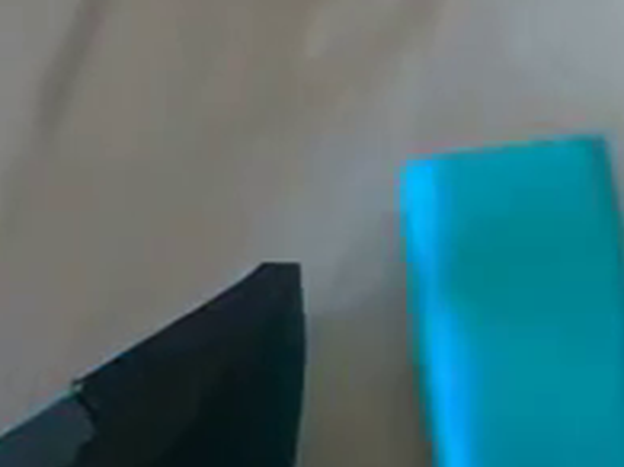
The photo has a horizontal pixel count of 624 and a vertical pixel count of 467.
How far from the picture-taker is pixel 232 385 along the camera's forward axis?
0.256 ft

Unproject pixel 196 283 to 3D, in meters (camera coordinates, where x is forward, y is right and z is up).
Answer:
(0.128, -0.014, -0.006)

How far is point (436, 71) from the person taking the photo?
0.130 metres

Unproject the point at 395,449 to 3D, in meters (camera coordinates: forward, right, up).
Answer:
(0.122, 0.010, -0.025)

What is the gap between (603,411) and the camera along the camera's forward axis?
0.109 meters

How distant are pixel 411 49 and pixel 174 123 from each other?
31 millimetres

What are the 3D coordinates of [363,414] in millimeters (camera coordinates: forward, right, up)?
(123, 6, -21)

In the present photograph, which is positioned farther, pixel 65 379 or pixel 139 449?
pixel 65 379

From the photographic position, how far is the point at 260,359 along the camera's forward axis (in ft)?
0.275

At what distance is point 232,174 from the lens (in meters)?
0.130

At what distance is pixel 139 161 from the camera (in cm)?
13.2

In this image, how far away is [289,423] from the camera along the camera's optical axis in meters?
0.092

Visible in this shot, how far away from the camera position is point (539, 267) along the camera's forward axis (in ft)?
0.372

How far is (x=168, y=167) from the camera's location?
132mm

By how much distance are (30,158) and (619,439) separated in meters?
0.079

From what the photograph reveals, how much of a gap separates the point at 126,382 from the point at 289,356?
0.017 metres

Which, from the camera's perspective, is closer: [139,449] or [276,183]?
[139,449]

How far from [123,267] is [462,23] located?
52mm

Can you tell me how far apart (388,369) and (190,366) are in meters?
0.047

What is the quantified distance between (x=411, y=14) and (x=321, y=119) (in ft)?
0.060
